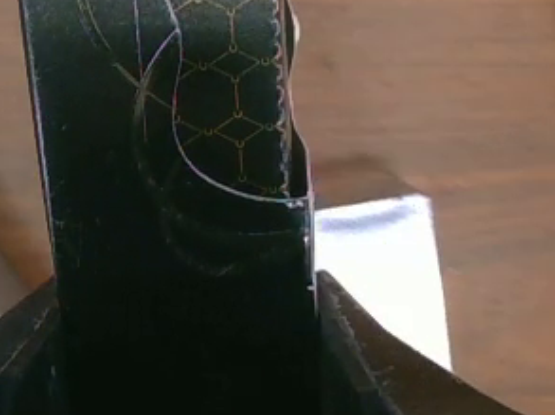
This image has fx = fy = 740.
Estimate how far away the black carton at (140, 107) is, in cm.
10.8
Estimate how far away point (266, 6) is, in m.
0.107
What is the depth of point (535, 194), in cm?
28.0
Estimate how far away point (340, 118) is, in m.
0.276
